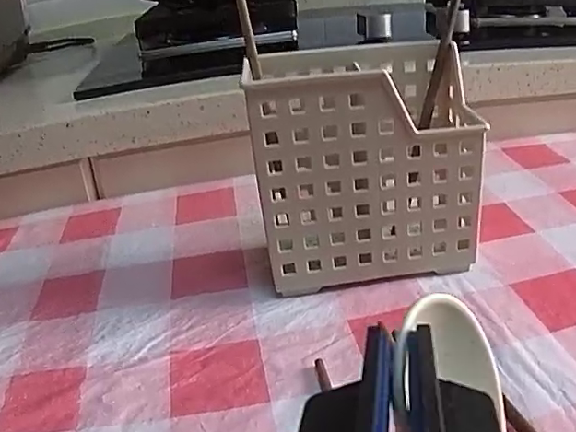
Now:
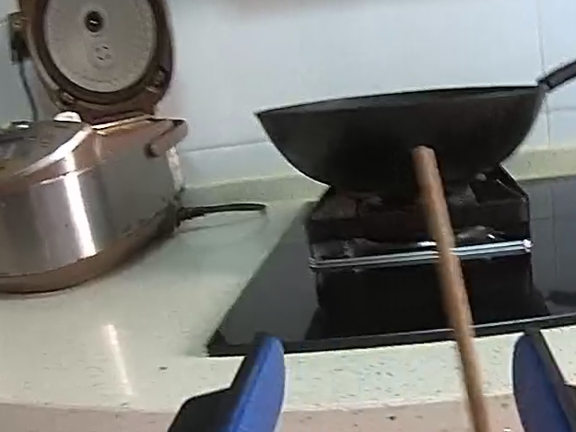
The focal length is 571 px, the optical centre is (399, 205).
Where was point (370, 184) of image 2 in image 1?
out of view
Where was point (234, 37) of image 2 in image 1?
out of view
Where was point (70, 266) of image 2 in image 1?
out of view
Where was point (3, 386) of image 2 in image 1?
out of view
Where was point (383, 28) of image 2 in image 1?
out of view
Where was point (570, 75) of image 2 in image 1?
out of view
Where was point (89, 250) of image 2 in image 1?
out of view
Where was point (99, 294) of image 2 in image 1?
out of view
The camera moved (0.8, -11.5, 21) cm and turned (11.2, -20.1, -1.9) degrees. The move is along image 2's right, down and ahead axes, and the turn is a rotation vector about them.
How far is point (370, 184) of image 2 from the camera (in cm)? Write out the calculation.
Match in image 1: out of view, so can't triangulate
Estimated depth ≈ 54.0 cm
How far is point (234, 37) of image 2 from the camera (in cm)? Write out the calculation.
Match in image 1: out of view, so can't triangulate
Estimated depth ≈ 85.4 cm
